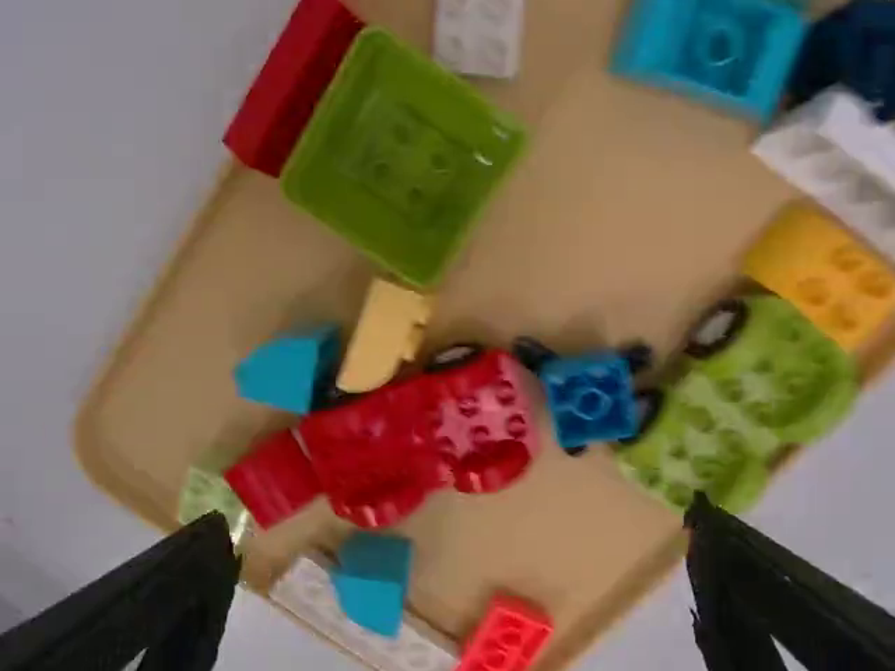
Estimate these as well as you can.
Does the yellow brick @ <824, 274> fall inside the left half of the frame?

no

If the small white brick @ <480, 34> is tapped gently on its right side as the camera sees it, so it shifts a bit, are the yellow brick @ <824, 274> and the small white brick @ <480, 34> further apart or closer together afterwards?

further apart

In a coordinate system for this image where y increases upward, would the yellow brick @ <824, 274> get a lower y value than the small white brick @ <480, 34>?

yes

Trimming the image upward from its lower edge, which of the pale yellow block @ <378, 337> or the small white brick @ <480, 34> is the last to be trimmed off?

the small white brick

